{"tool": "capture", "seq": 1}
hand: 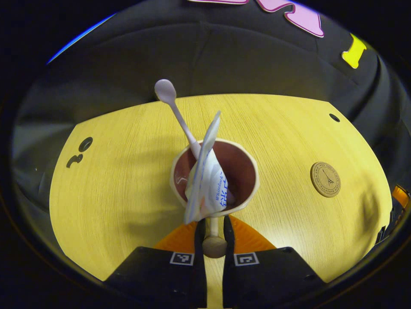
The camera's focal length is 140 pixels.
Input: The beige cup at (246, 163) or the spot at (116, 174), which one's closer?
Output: the beige cup at (246, 163)
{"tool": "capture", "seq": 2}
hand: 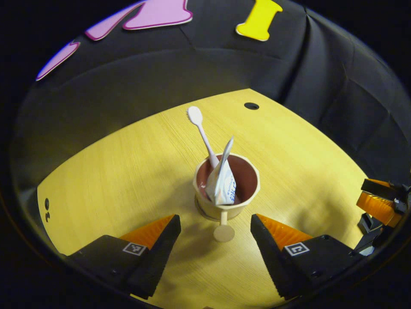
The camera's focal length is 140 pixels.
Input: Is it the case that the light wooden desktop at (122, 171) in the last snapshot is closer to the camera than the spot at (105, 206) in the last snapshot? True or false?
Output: false
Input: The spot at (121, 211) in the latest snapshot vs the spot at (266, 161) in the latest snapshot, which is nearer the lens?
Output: the spot at (121, 211) in the latest snapshot
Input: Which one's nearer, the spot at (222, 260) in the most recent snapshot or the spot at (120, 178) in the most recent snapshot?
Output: the spot at (222, 260) in the most recent snapshot
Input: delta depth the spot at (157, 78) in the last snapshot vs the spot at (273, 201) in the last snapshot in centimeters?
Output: 7.4 centimeters
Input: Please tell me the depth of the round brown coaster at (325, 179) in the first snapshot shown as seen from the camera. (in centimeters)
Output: 20.3 centimeters
